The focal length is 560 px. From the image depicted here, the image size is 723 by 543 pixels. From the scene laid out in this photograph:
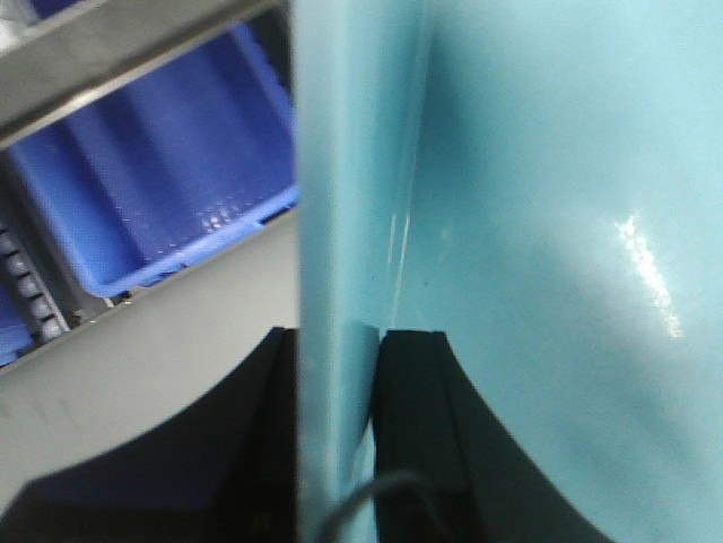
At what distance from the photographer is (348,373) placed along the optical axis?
8.7 centimetres

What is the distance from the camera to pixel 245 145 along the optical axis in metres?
0.89

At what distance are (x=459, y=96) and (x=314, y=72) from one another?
0.09m

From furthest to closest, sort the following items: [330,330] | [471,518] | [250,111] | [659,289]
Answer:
[250,111] > [659,289] > [330,330] > [471,518]

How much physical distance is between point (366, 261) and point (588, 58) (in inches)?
3.96

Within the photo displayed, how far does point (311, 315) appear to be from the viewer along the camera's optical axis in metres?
0.09

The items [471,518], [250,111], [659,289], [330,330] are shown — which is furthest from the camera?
[250,111]

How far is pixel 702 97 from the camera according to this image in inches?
6.41

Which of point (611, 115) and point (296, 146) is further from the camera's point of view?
point (296, 146)

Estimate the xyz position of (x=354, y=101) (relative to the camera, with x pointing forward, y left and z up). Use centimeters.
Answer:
(8.7, -0.1, 2.3)

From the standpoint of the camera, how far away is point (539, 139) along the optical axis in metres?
0.16

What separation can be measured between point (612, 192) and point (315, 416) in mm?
121

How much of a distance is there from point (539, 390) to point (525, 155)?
0.222ft

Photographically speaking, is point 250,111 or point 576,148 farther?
point 250,111

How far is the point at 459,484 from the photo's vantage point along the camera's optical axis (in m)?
0.07

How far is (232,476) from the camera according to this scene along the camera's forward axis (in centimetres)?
6.5

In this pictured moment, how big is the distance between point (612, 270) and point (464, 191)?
47mm

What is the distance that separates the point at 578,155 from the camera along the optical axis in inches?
6.41

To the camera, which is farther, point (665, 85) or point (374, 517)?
point (665, 85)

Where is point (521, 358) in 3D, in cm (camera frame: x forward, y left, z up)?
(16.2, -5.0, -3.2)

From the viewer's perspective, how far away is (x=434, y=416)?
82 millimetres

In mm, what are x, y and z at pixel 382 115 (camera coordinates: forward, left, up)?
(111, -7, 26)

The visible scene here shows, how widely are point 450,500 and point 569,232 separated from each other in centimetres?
11.1
